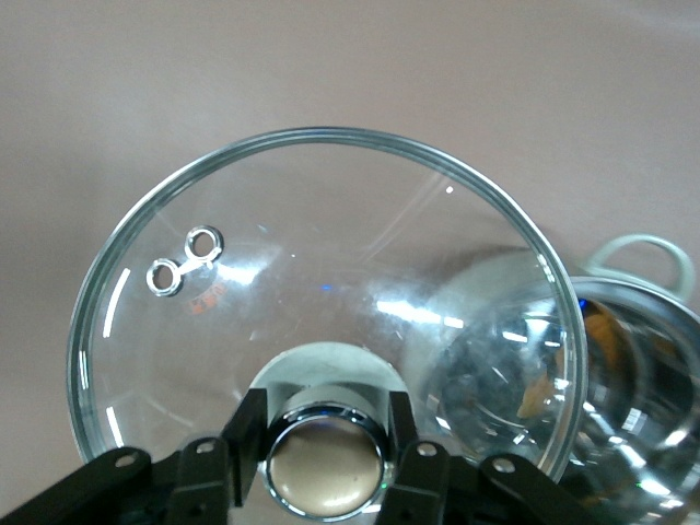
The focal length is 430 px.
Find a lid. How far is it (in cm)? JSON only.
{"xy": [238, 257], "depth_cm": 21.4}
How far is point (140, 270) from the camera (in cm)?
19.7
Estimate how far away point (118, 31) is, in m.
0.427
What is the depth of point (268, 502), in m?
0.230
